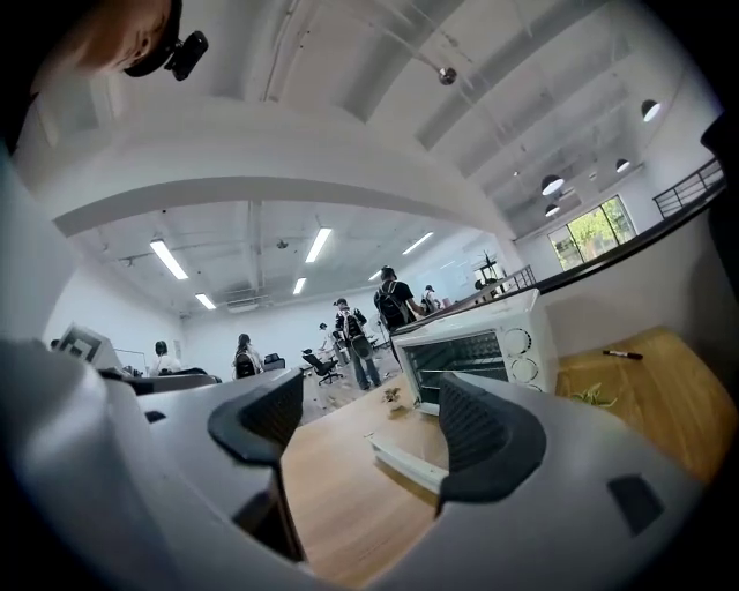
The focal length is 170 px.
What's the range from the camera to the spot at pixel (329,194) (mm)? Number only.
1276
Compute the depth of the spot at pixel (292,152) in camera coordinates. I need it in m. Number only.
1.065
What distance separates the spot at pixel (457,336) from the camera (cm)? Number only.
39.7
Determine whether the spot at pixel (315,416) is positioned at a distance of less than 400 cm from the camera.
yep
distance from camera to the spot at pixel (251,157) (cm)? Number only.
87.6
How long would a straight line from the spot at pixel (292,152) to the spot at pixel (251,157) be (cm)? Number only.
32.4
